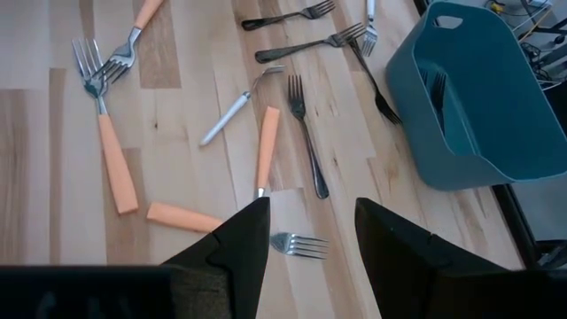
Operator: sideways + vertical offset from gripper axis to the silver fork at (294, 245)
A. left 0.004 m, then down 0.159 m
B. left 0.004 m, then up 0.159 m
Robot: A
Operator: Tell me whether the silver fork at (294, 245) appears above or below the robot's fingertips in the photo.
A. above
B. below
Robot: B
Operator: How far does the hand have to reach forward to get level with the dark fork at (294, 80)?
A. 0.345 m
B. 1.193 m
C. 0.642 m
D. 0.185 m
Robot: A
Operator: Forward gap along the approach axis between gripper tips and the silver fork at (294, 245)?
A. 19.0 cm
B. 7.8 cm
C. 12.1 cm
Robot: A
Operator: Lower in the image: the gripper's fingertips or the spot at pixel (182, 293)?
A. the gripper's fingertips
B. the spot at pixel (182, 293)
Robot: B
